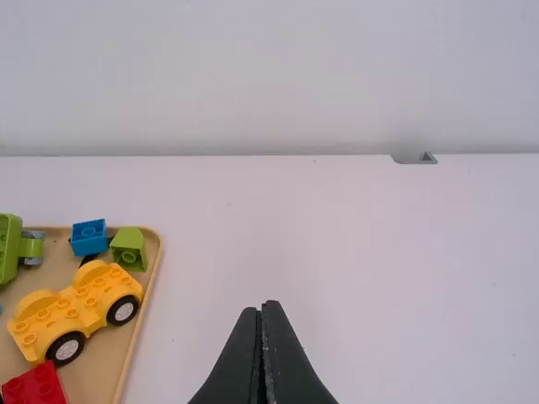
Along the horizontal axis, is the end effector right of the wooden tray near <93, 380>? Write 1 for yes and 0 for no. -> 1
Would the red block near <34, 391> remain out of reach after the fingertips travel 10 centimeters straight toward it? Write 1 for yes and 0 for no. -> 1
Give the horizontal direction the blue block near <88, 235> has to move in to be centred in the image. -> Right
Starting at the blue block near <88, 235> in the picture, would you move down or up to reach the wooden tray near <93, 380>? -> Down
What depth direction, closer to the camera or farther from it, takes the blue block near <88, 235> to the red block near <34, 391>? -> Closer
